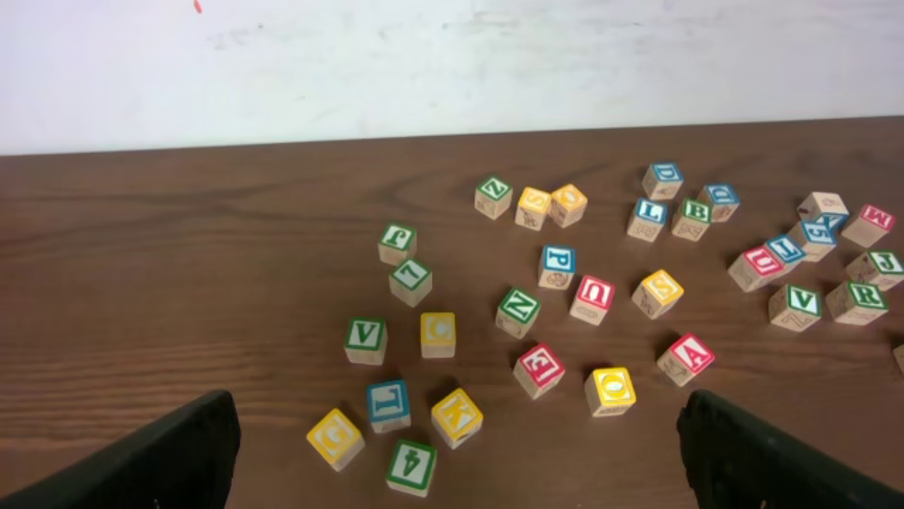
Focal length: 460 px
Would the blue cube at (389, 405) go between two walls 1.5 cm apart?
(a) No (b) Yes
(a) No
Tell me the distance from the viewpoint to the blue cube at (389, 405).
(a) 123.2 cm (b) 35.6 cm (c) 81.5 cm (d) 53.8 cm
(b) 35.6 cm
